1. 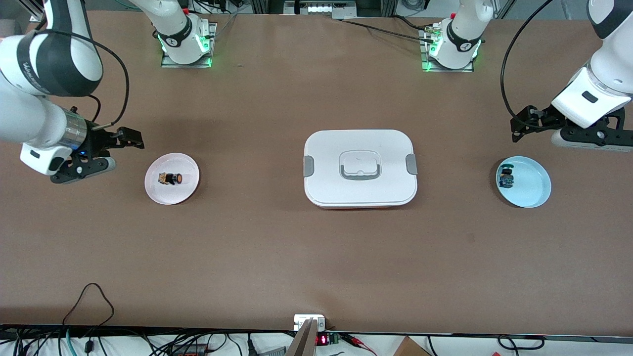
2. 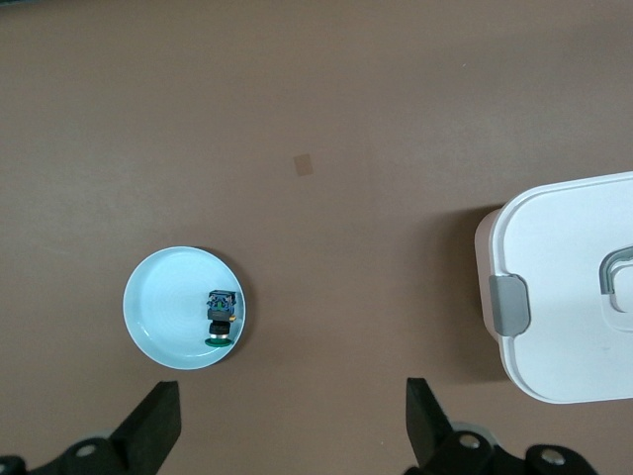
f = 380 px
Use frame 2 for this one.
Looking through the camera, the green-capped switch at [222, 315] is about 54.7 centimeters away.
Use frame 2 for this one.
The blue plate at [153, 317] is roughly 18.4 centimeters across.
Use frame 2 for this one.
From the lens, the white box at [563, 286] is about 39.4 centimeters away.
